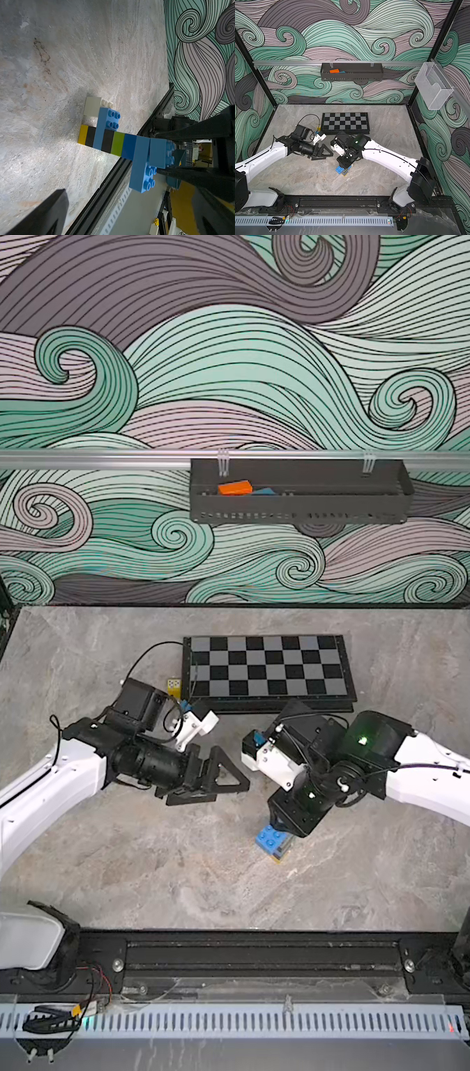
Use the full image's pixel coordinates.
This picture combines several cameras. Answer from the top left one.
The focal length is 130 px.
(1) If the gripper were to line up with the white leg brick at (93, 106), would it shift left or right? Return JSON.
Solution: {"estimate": "left"}
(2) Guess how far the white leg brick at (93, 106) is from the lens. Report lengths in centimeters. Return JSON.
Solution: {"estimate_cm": 23.4}
